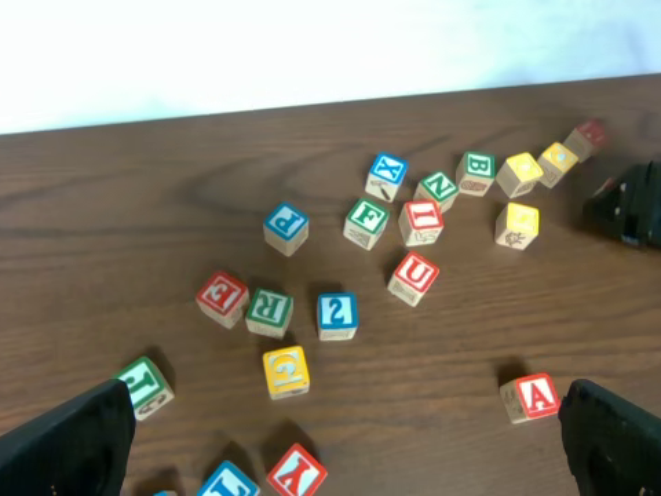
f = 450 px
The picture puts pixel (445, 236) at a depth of 0.43 m.
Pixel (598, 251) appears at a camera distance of 0.44 m.
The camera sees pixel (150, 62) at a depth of 0.42 m.
